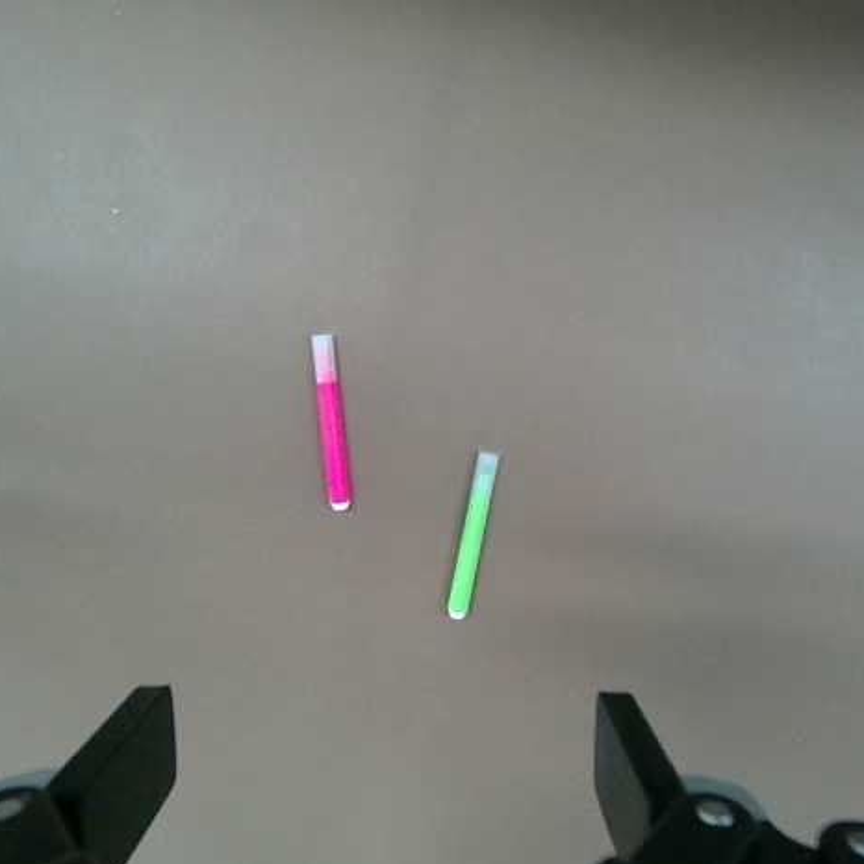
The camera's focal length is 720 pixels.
Would a block dropped immediately to the image-right of the green pen near [486, 462] crowd the space between the green pen near [486, 462] and the magenta-pink pen near [330, 408]? -> no
Which side of the frame, left or right, would you cut away to lose the green pen near [486, 462] while keeping the magenta-pink pen near [330, 408]? -> right
